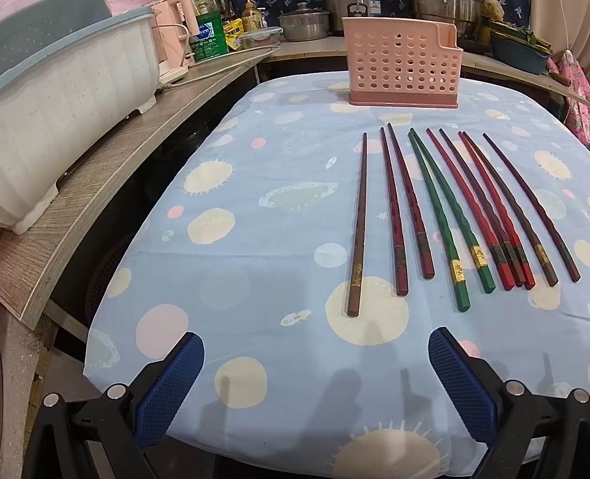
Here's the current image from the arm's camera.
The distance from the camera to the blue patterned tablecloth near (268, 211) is 25.4 centimeters.
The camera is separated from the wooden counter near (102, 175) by 25.1 centimeters.
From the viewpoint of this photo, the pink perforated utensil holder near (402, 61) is 32.7 centimeters away.
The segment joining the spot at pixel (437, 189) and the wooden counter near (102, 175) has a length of 35.7 centimeters.
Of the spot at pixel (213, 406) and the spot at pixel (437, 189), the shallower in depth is the spot at pixel (213, 406).
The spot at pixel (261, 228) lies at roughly 24.0 centimeters from the camera.
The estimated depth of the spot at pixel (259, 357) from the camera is 16.3 centimeters.
